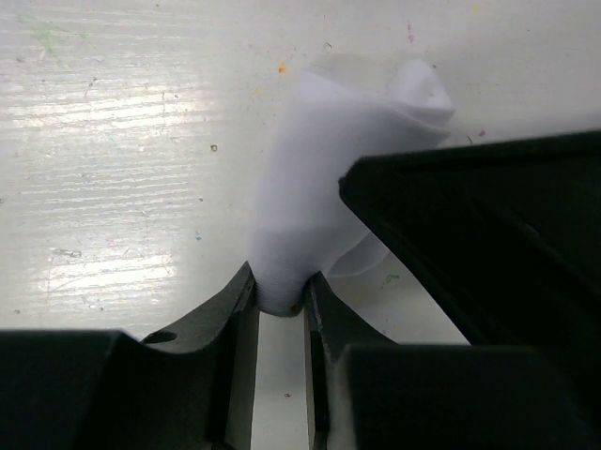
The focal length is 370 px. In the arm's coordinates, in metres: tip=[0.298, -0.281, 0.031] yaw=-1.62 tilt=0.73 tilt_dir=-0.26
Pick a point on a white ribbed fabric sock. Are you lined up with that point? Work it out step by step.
White ribbed fabric sock: pixel (305, 233)
Going straight down, the gripper lands at: (278, 258)
Error right in the picture ≈ 0.006 m
Error up in the picture ≈ 0.016 m
Picture right, in the arm's axes = (cos(yaw), sin(yaw)) = (cos(-1.62), sin(-1.62)) = (-0.049, -0.999)
Picture up, in the arm's axes = (-sin(yaw), cos(yaw)) = (0.999, -0.049)
Move = error right × picture right + error up × picture up = 0.006 × (-0.049, -0.999) + 0.016 × (0.999, -0.049) = (0.016, -0.007) m
New position = tip + move = (0.298, -0.281) + (0.016, -0.007) = (0.314, -0.288) m
Length of the move = √(0.016² + (-0.007)²) = 0.017 m
Lined up (within 0.02 m)? 0.017 < 0.02, so yes
